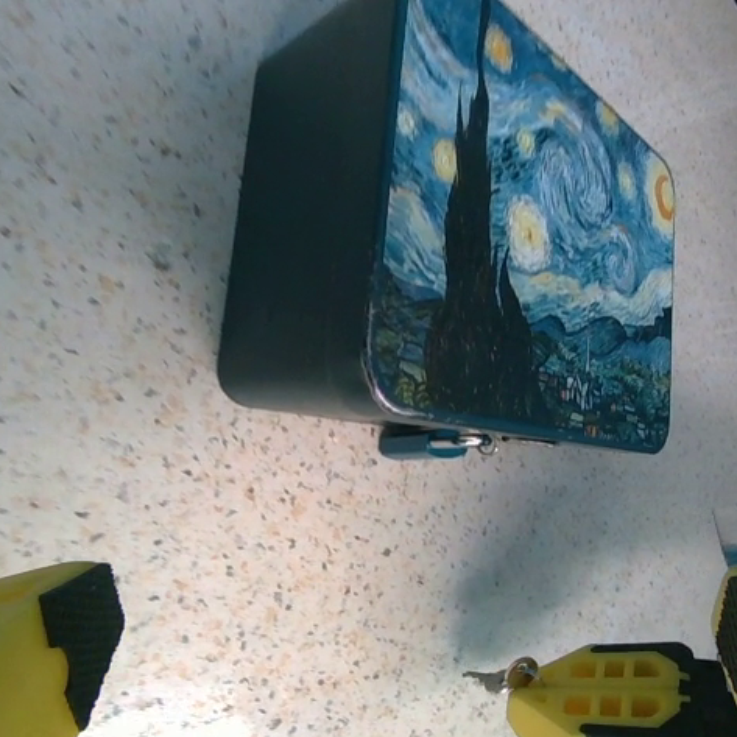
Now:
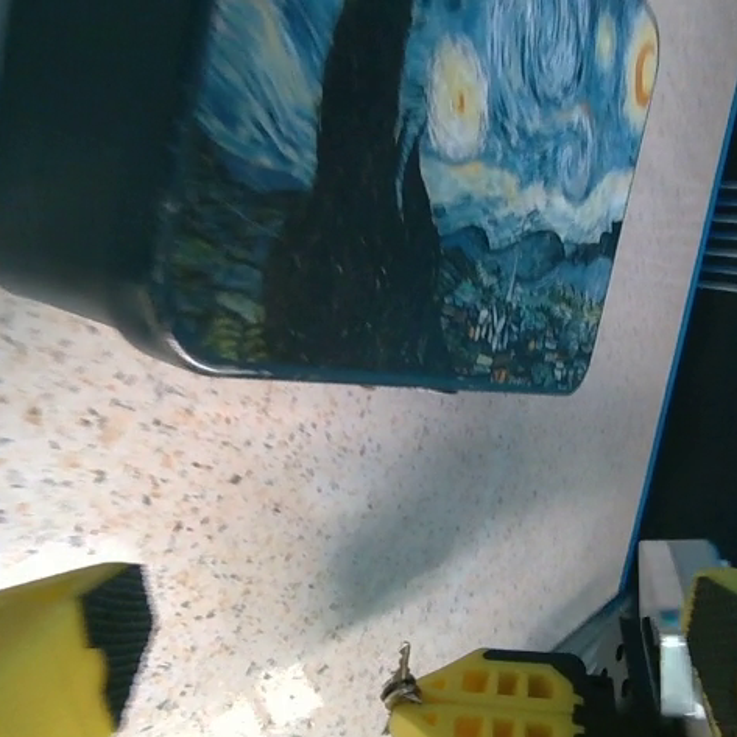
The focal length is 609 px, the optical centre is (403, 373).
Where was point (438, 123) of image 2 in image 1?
[516, 250]
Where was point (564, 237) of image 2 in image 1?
[623, 321]
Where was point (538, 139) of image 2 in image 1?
[588, 252]
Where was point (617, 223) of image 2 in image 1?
[667, 309]
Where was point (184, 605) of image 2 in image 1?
[355, 664]
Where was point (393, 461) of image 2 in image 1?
[511, 543]
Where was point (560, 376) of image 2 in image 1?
[643, 435]
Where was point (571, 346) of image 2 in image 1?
[648, 410]
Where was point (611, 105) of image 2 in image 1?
[641, 222]
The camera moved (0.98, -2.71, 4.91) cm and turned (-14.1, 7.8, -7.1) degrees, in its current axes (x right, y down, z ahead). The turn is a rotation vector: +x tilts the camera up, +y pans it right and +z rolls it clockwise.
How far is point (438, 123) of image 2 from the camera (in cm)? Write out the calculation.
Match in image 1: (516, 250)
Lens distortion: small
Corrected for the turn = (516, 250) rotated by (14.1, -7.8, 7.1) degrees = (462, 98)
Parallax in y = 98 − 123 = -25 px
Pixels from centre = 98 − 373 = -275 px
Depth = (focal length × move down − pixels from centre × move ahead) ÷ parallax = (609 × (-2.71) − (-275) × 4.91) ÷ (-25) = (-1650.39 − (-1350.25)) ÷ (-25) = -300.14 ÷ (-25) = 12.0 cm
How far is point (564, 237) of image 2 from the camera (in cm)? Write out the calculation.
Match in image 1: (623, 321)
Lens distortion: small
Corrected for the turn = (623, 321) rotated by (14.1, -7.8, 7.1) degrees = (555, 193)
Parallax in y = 193 − 237 = -44 px
Pixels from centre = 193 − 373 = -180 px
Depth = (focal length × move down − pixels from centre × move ahead) ÷ parallax = (609 × (-2.71) − (-180) × 4.91) ÷ (-44) = (-1650.39 − (-883.8)) ÷ (-44) = -766.59 ÷ (-44) = 17.4 cm
